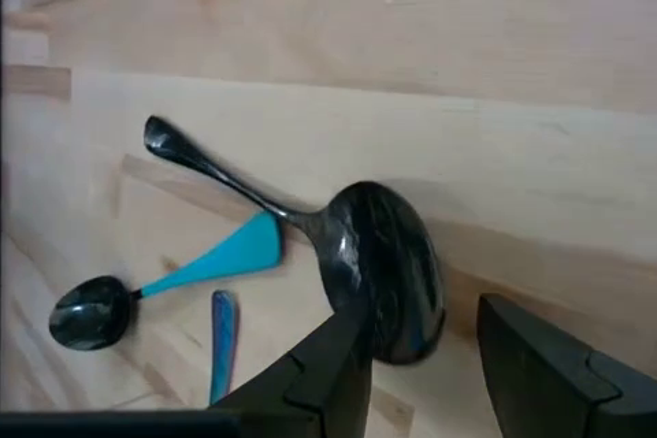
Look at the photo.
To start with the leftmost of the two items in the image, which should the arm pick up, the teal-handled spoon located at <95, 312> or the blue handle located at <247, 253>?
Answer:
the teal-handled spoon
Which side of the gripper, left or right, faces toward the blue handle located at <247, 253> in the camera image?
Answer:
left
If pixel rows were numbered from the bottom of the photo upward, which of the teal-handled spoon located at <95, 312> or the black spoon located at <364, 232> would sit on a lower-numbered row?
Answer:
the teal-handled spoon
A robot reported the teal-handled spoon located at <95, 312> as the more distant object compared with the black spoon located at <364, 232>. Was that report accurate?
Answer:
yes
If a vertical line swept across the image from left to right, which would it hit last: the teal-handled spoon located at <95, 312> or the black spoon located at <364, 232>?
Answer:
the black spoon
